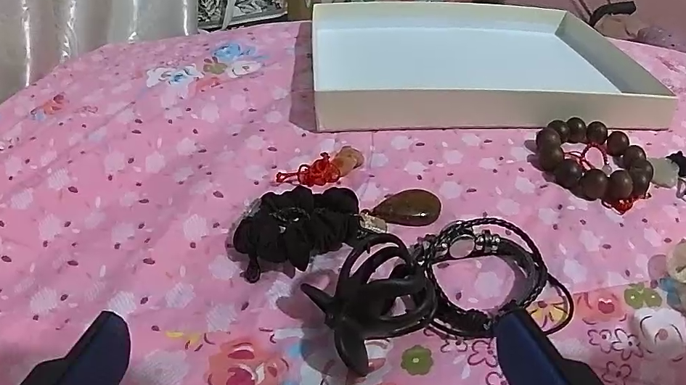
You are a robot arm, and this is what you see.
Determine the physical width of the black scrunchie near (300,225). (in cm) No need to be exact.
7 cm.
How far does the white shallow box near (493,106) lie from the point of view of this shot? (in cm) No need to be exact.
31 cm.
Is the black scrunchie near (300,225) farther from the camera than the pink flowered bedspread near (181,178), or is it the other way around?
The pink flowered bedspread.
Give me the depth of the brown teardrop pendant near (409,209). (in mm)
250 mm.
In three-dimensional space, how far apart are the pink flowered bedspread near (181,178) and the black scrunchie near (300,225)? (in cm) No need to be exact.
11 cm.
